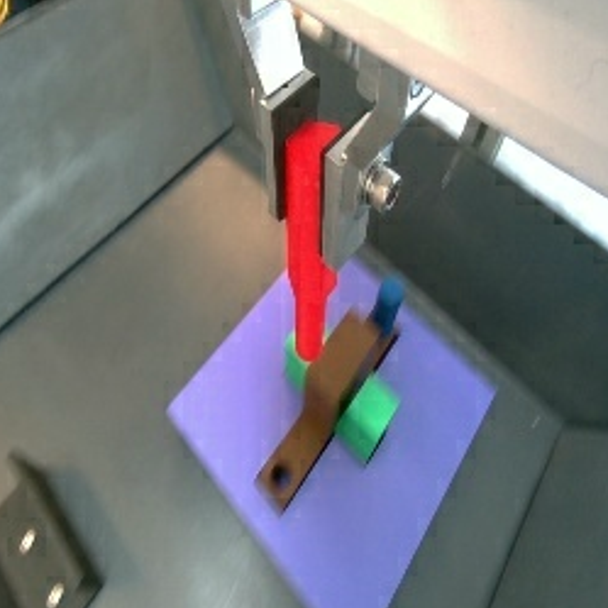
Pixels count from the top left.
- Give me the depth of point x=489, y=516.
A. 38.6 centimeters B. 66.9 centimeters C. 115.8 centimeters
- A
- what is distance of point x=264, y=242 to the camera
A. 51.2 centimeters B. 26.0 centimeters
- A
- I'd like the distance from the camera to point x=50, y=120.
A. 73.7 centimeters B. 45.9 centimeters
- B
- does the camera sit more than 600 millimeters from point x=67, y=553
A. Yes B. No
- B
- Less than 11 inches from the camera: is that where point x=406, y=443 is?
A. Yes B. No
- B
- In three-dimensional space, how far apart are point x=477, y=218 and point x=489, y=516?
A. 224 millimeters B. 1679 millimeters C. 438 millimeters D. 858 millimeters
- A
